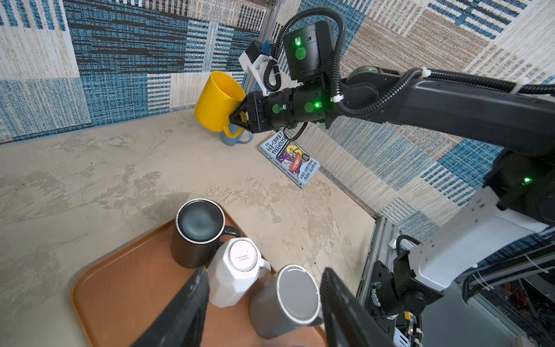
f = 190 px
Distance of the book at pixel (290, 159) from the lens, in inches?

26.5

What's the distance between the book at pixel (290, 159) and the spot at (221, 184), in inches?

10.4

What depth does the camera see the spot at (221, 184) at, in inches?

20.3

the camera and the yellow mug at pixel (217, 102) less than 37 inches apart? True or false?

true

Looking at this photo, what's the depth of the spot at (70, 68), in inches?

15.9

